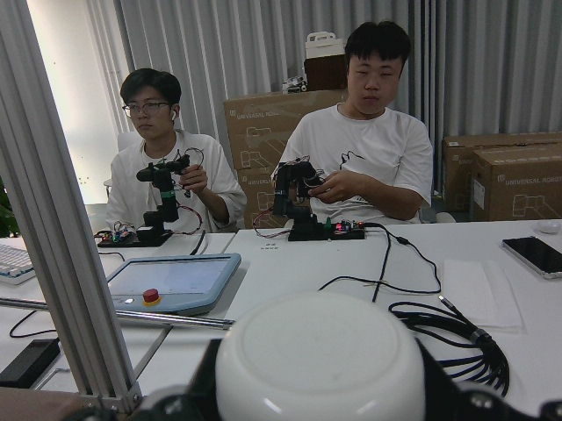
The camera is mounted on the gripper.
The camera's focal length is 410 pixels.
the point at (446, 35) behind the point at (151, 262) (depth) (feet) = 6.3
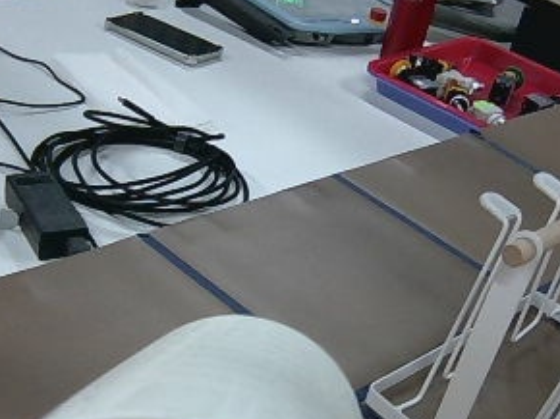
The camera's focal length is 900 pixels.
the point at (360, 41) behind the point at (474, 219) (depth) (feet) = 1.9
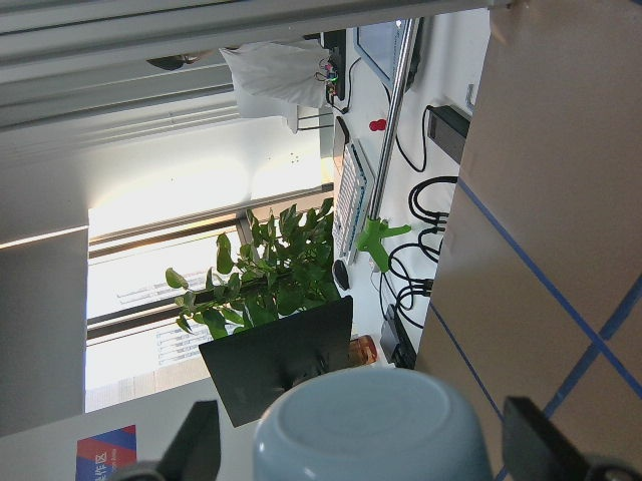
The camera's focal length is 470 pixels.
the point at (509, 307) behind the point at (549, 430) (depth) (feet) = 1.3
